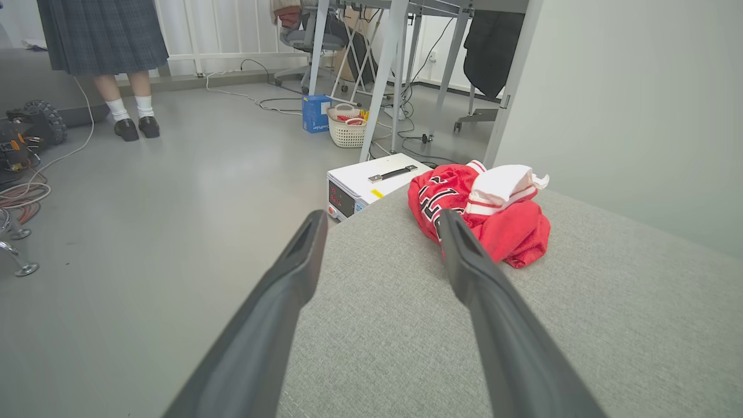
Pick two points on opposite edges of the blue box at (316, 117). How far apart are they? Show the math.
Real size ≈ 21.2 cm
Edges: (316, 94), (316, 132)
Apparent size = 132 - 94 = 38 px
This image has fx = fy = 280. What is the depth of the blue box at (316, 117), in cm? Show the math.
Distance from the camera = focal length × real size / apparent size = 280 × 21.2 / 38 = 156.2 cm
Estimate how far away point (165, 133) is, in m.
1.587
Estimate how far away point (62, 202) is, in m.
0.981
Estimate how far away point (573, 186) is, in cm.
66.4
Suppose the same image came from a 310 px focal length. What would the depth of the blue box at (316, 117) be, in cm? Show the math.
Distance from the camera = focal length × real size / apparent size = 310 × 21.2 / 38 = 172.9 cm
